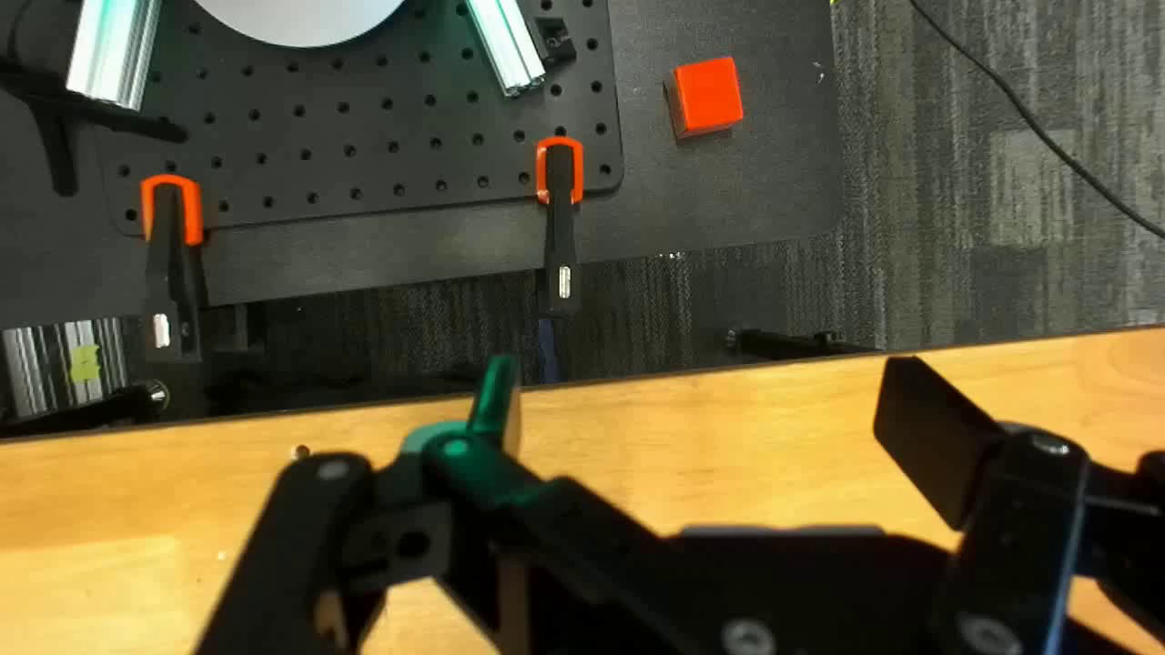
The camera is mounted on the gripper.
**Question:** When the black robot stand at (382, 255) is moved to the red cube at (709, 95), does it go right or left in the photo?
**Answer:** right

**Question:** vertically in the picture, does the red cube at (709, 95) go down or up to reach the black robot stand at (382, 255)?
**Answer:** down

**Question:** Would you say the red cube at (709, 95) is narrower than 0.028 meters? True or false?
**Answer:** False.

